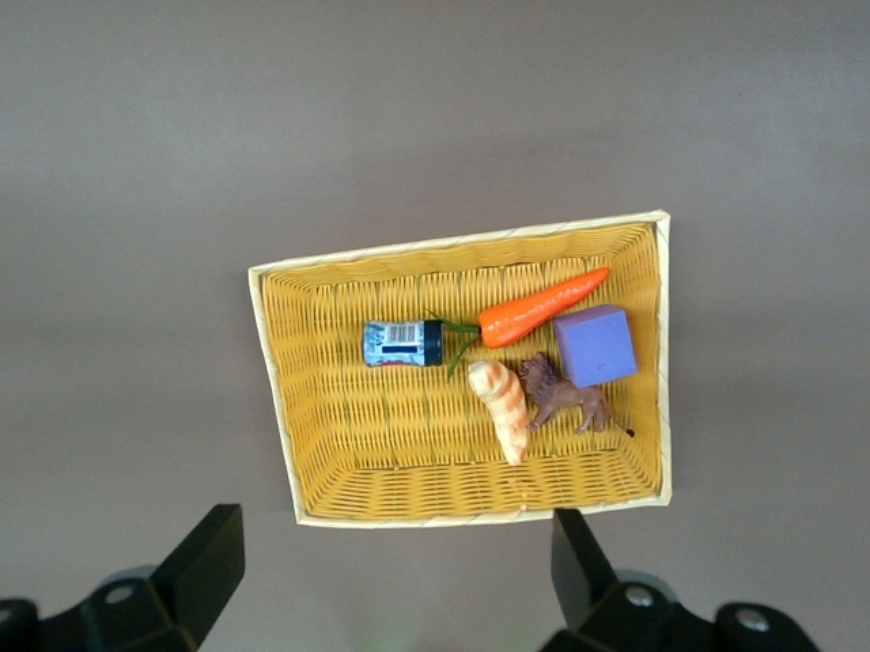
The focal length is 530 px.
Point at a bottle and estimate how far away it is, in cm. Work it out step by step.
Pixel: (390, 342)
Edge pixels: (362, 343), (442, 343)
Size in the image = 442 − 362 = 80 px
Real size ≈ 7.9 cm
Distance = focal length × real size ÷ size in the image = 530 × 7.9 ÷ 80 = 52.3 cm
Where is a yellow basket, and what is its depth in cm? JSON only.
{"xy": [390, 447], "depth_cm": 59.1}
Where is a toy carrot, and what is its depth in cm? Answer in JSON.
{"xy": [503, 325], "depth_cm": 52.1}
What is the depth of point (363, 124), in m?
0.520
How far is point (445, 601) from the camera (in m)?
0.630
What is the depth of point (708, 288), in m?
0.536
